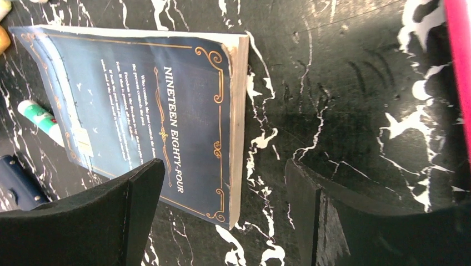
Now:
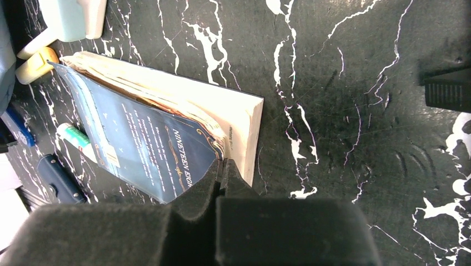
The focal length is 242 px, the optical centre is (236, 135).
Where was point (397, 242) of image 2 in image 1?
[367, 176]
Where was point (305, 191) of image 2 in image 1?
[266, 135]
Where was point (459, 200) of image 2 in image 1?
[422, 107]
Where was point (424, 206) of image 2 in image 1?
[388, 124]
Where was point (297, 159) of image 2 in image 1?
[253, 98]
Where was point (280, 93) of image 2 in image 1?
[227, 22]
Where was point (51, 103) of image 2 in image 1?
[7, 94]
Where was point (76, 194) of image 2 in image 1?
[37, 197]
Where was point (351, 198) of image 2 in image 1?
[313, 133]
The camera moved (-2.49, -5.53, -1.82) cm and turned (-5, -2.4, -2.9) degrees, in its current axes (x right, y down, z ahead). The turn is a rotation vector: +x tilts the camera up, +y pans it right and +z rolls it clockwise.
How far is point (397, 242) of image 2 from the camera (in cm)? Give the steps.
Same point in image 1: (367, 176)
Lens distortion: small
Without the rotation = (367, 176) rotated by (5, 2.4, 2.9) degrees = (377, 162)
Parallax in y = 162 - 242 = -80 px
Pixels from centre = 162 - 135 = 27 px
Depth = (focal length · move down - pixels from centre · move ahead) / parallax = (242 · (-5.53) - 27 · (-1.82)) / (-80) = (-1338.26 - (-49.14)) / (-80) = -1289.12 / (-80) = 16.1 cm
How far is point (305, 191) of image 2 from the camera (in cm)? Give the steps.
Same point in image 1: (266, 135)
Lens distortion: small
Without the rotation = (266, 135) rotated by (5, 2.4, 2.9) degrees = (277, 116)
Parallax in y = 116 - 191 = -75 px
Pixels from centre = 116 - 135 = -19 px
Depth = (focal length · move down - pixels from centre · move ahead) / parallax = (242 · (-5.53) - (-19) · (-1.82)) / (-75) = (-1338.26 - 34.58) / (-75) = -1372.84 / (-75) = 18.3 cm
